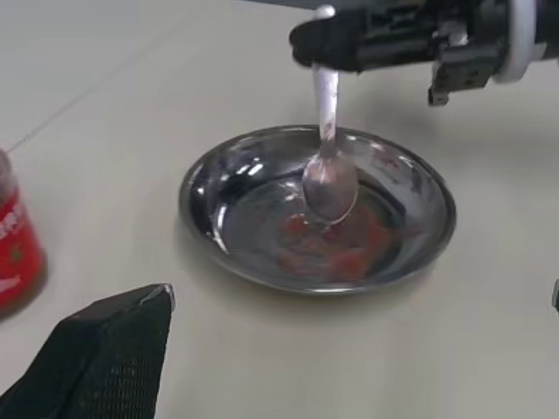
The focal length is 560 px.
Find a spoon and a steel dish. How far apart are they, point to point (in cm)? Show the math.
Spoon: at (329, 149), depth ≈ 30.5 cm
Steel dish: at (418, 227), depth ≈ 28.6 cm
Difference across the image ≈ 6.3 cm
Depth difference = 30.5 - 28.6 = 1.9 cm
Straight-line distance = sqrt(difference across the image^2 + depth difference^2) = sqrt(6.3^2 + 1.9^2) = 6.6 cm
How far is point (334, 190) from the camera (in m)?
0.297
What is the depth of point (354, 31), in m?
0.280
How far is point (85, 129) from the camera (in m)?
0.365
